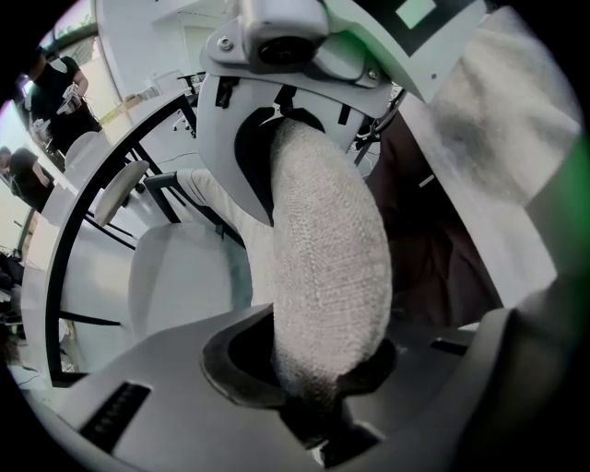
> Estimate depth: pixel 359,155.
85.3 centimeters
